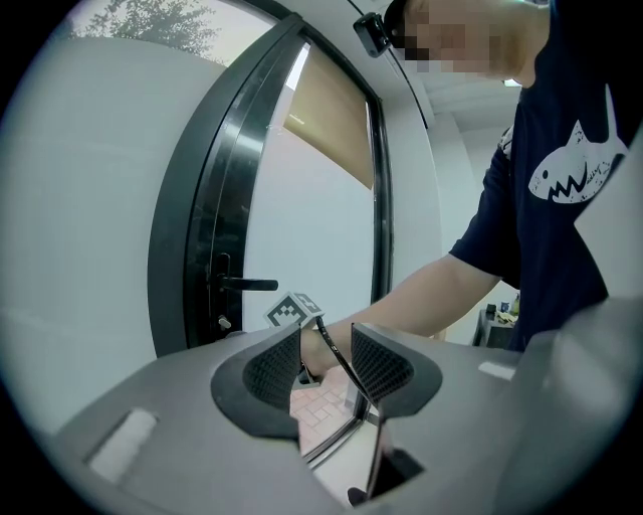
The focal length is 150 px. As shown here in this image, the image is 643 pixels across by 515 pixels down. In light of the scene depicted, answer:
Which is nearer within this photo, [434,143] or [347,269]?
[347,269]

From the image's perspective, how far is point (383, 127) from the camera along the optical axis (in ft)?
2.944

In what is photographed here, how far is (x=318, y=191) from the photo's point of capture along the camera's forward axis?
523 millimetres

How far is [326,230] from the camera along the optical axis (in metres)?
0.552

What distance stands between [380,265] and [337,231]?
1.412ft

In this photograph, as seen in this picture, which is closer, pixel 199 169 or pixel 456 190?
pixel 199 169

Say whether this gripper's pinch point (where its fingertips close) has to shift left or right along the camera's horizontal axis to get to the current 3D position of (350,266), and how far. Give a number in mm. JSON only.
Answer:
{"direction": "right", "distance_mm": 113}

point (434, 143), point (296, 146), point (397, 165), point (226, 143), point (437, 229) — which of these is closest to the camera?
point (226, 143)

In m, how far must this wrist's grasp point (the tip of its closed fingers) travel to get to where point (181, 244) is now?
0.270

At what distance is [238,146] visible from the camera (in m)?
0.289

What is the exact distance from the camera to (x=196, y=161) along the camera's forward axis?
20.4 cm

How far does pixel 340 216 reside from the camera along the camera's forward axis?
61.1 cm

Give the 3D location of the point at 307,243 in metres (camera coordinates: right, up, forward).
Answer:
(-0.049, 0.036, 0.491)

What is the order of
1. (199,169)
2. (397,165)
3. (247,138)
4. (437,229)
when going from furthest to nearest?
(397,165) → (437,229) → (247,138) → (199,169)

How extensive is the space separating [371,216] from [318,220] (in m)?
0.422

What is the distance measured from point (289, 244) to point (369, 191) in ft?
2.006

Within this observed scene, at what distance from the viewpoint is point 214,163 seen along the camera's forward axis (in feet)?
0.786

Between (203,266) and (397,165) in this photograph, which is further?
(397,165)

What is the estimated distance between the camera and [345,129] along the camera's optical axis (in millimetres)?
623

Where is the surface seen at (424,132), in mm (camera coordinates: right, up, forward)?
(691, 838, 749)

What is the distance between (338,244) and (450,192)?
1.205m

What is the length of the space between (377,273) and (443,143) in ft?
4.684

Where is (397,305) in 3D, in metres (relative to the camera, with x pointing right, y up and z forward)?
(0.114, -0.077, 0.213)

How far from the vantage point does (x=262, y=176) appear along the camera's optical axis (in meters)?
0.368

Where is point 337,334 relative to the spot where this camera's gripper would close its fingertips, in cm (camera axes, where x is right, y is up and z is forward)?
(1.4, -7.4, 11.5)

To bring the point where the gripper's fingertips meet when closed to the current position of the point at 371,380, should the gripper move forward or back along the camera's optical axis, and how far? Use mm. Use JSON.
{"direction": "back", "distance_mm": 26}

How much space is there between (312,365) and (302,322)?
0.077 metres
